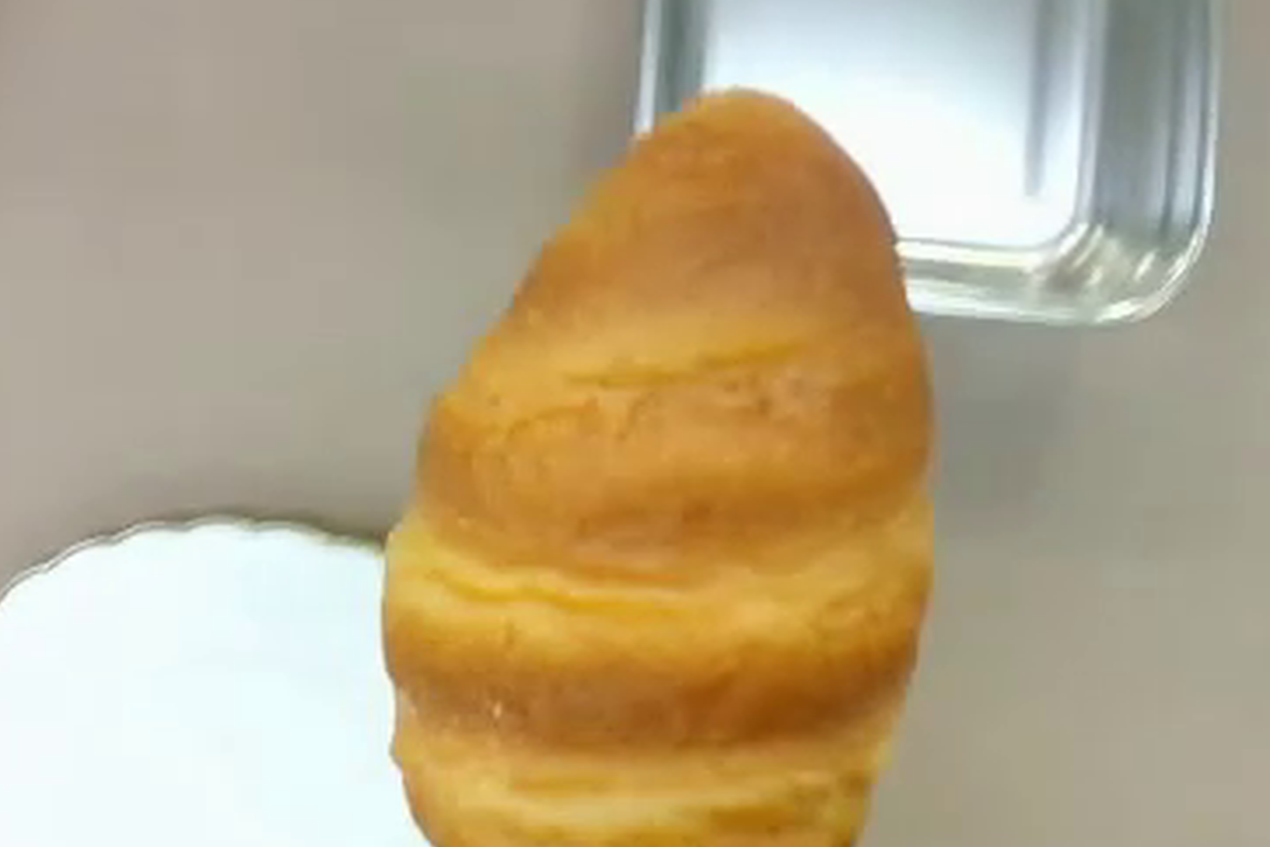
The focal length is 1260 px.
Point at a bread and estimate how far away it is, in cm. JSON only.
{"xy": [659, 544], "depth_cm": 10.3}
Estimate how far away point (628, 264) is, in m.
0.103
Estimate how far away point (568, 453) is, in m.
0.103
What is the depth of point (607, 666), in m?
0.103
